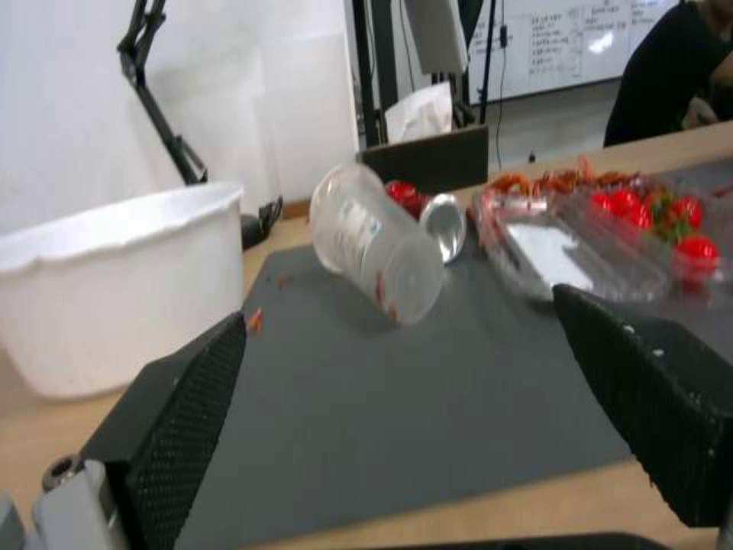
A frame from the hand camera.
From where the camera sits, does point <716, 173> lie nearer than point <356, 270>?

no

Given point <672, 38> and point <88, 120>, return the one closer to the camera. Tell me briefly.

Point <88, 120>.

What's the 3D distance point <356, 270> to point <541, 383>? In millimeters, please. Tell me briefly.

About 155 millimeters.

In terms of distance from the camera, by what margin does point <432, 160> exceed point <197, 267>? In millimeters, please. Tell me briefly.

By about 351 millimeters.

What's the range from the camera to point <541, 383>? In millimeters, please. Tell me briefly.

Somewhere near 220 millimeters.

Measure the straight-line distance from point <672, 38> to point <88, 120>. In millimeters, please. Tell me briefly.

Close to 2092 millimeters.

